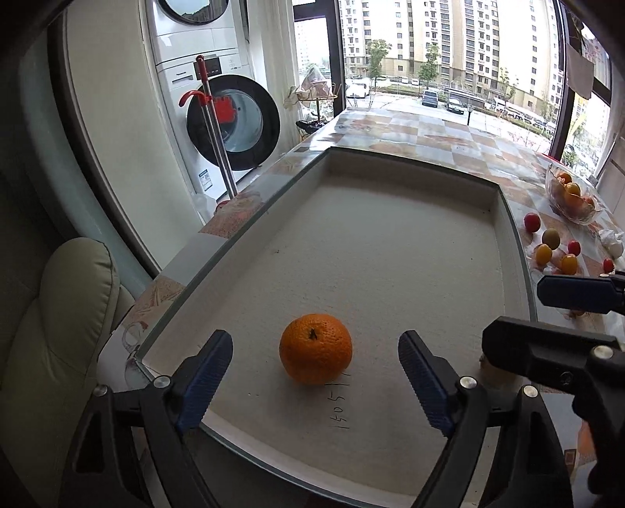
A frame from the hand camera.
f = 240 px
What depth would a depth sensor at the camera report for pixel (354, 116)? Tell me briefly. Around 49.7 centimeters.
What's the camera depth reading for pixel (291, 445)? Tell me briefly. Its depth is about 10.1 centimeters.
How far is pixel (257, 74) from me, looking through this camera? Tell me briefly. Its depth is about 127.0 centimeters.
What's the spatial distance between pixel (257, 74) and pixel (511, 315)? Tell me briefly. roughly 189.0 centimeters
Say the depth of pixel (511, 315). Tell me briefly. About 12.7 centimeters from the camera.
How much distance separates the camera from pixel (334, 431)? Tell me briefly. Depth: 10.5 centimeters.
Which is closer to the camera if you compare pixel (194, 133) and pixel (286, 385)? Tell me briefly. Should be pixel (286, 385).
